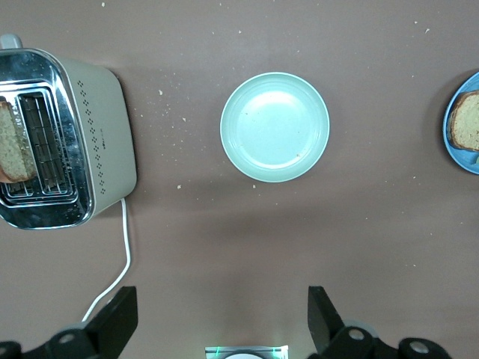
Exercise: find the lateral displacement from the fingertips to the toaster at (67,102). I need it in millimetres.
Left: 219mm

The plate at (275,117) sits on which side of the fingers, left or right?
Right

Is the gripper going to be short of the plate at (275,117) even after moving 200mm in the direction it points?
Yep

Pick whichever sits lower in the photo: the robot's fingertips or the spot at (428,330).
The spot at (428,330)

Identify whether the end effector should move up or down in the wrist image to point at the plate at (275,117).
Up

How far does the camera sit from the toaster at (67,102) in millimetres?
379mm

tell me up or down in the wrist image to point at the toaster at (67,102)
Up

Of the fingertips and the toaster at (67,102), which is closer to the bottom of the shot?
The fingertips

